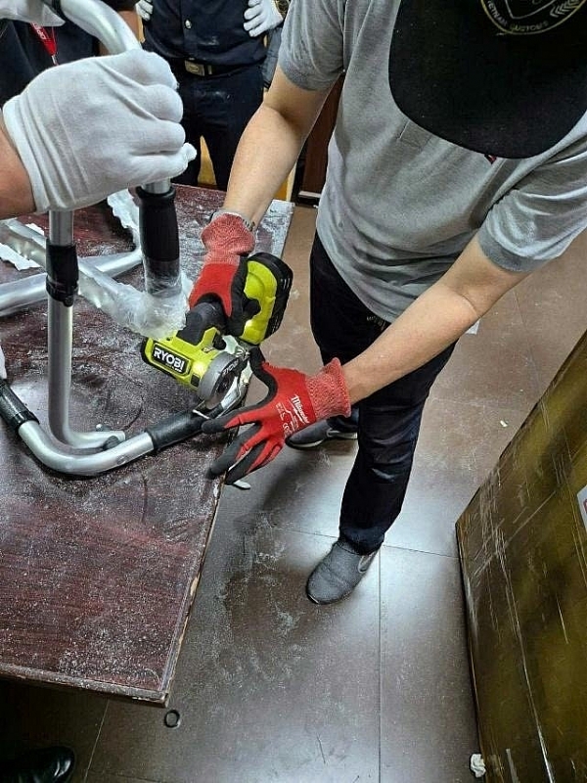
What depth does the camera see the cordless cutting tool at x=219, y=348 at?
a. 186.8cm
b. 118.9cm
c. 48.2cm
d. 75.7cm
b.
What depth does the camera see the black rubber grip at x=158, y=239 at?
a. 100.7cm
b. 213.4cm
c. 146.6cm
a.
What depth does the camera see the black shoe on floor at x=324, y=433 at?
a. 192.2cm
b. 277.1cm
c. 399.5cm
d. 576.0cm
a.
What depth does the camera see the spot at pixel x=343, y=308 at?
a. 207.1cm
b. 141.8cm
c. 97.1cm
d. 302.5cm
b.
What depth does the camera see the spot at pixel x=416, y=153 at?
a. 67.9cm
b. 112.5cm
b.
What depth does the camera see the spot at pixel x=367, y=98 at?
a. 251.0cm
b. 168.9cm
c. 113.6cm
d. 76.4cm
c.
